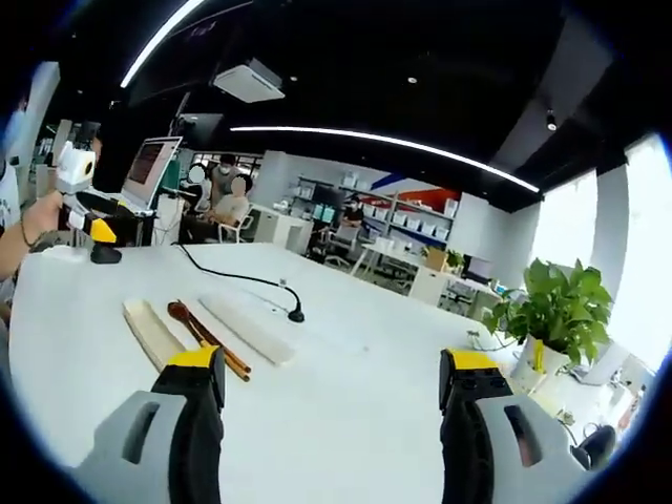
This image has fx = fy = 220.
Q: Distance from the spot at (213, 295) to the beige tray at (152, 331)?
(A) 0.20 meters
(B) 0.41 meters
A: (A) 0.20 meters
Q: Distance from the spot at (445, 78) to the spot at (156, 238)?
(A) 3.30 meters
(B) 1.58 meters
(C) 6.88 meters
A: (A) 3.30 meters
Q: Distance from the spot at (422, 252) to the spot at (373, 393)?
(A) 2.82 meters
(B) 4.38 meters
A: (A) 2.82 meters
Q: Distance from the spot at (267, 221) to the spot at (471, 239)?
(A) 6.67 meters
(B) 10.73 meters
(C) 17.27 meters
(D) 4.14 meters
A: (D) 4.14 meters
